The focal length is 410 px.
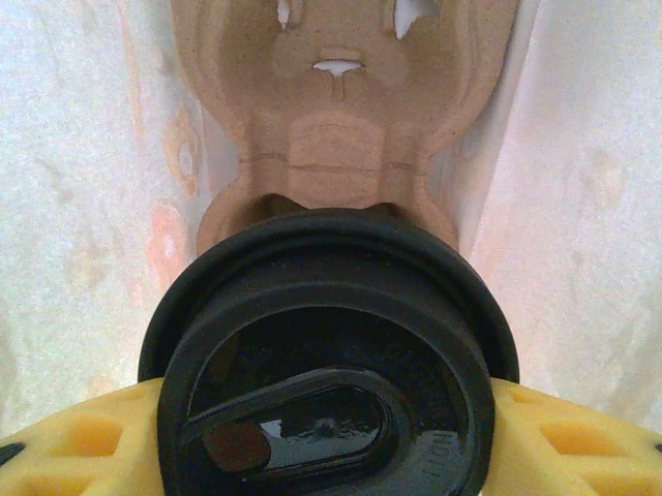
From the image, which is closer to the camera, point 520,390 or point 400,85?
point 520,390

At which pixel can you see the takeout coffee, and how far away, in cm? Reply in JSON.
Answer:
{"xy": [331, 342], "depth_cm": 7.5}

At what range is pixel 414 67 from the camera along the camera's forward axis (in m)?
0.16

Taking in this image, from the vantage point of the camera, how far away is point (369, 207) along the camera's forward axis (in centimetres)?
16.3

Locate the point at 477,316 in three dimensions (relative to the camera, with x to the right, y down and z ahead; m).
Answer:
(0.030, 0.015, 0.085)

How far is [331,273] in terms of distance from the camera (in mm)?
72

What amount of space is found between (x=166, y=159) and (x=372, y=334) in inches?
4.21

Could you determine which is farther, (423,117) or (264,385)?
(423,117)

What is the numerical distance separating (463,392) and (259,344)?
3.8 centimetres

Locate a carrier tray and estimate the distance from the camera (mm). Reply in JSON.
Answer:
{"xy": [341, 145], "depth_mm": 147}

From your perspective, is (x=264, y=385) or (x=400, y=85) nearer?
(x=264, y=385)

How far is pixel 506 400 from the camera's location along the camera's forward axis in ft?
0.25

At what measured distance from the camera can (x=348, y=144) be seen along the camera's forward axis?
0.15m

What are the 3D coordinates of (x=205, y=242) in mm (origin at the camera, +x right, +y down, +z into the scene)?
(-52, -1, 161)

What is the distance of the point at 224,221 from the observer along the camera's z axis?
0.16 m

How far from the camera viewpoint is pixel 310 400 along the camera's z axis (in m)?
0.08

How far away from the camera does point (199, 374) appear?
0.07 meters

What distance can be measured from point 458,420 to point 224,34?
0.432 feet
